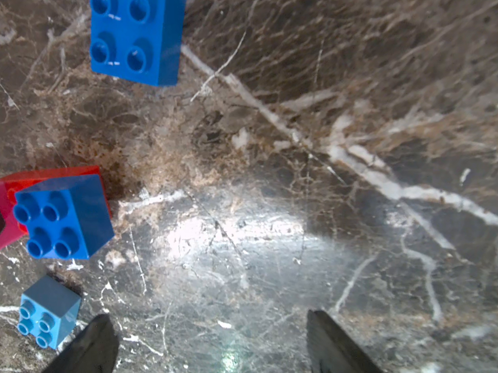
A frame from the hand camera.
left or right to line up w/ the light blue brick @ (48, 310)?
Should be left.
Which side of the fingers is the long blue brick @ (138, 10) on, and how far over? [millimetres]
It's 28 millimetres to the left.
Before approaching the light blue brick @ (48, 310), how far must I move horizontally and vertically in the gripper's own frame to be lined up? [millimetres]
Move the gripper 107 millimetres to the left and 63 millimetres down.
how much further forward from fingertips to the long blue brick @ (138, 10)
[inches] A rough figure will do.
About 2 inches.
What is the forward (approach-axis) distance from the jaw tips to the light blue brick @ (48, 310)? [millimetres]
About 55 millimetres.
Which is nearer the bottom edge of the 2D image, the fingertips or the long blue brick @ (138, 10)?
The fingertips are closer to the bottom edge than the long blue brick @ (138, 10).
